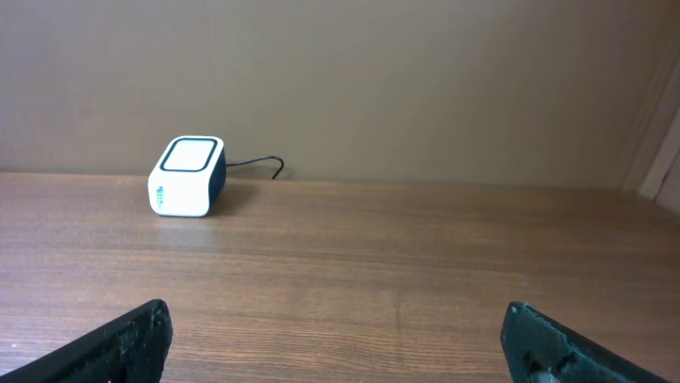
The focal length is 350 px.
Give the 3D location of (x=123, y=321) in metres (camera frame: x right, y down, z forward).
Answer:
(-0.048, 0.029, 0.077)

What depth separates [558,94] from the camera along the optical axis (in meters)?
0.57

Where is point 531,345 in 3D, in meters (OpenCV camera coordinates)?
(0.046, 0.037, 0.081)

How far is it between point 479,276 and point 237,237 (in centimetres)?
30.9

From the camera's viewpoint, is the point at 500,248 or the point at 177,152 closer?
the point at 500,248

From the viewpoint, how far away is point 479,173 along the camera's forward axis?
638 mm

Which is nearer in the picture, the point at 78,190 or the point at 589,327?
the point at 589,327

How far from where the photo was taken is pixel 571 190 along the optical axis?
631mm

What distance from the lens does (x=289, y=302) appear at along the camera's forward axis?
0.35m

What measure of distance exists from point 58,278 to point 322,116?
0.42m

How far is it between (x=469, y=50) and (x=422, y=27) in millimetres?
85

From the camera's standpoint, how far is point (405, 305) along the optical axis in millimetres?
357

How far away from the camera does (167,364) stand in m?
0.29

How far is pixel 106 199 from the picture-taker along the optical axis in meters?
0.55

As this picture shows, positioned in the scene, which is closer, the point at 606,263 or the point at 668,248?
the point at 606,263

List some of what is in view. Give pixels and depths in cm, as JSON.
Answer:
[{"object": "scanner", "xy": [188, 176], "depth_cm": 49.1}]

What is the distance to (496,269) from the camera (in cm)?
41.5

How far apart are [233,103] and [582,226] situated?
1.944 ft
